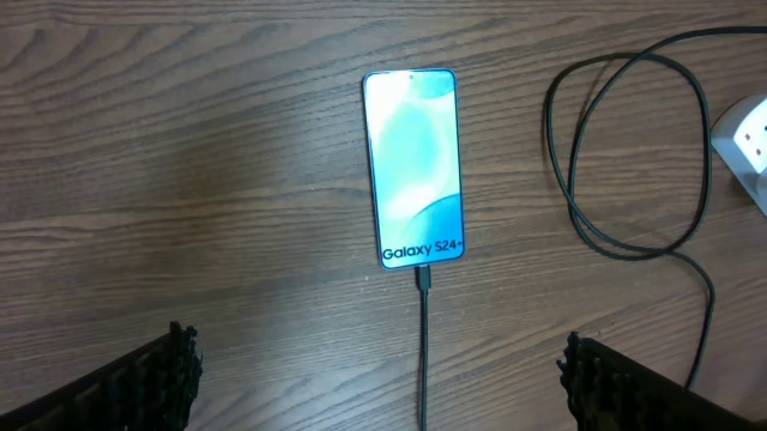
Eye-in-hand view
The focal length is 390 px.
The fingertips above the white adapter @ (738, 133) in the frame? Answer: no
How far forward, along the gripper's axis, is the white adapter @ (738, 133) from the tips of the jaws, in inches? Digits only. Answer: 11.5
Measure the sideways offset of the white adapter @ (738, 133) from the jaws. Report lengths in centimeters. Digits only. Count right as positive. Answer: 33.6
